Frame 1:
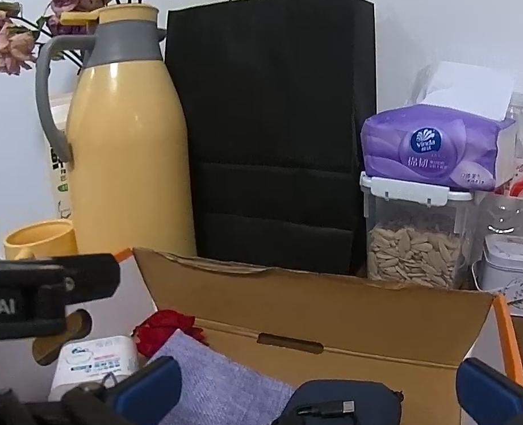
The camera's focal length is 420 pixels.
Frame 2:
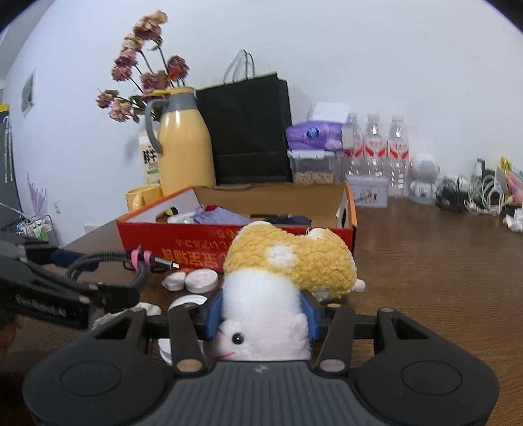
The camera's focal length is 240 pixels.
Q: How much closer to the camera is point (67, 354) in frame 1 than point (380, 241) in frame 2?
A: 82 mm
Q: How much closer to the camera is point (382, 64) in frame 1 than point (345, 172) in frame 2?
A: 88 mm
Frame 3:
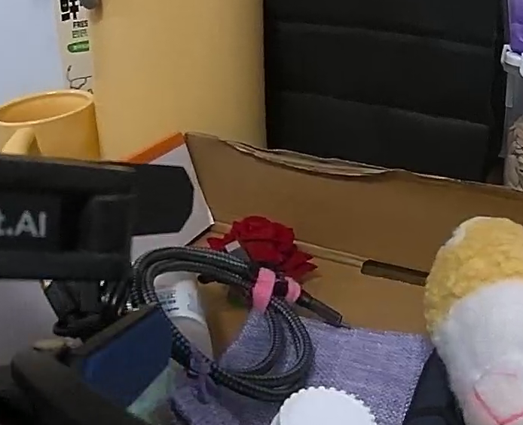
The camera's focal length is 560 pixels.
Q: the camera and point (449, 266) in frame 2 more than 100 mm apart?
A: yes
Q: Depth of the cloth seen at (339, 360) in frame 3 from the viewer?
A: 258 mm
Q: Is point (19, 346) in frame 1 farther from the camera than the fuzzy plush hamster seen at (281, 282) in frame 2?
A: yes
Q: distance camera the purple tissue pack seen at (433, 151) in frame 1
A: 354 mm
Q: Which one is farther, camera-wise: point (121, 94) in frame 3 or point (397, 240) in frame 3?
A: point (121, 94) in frame 3
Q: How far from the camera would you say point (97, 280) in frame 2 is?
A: 298 mm
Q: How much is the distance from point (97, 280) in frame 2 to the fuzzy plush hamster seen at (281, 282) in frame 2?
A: 310 mm
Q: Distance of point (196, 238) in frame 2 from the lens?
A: 276 mm
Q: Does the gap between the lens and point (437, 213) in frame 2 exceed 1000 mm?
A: no
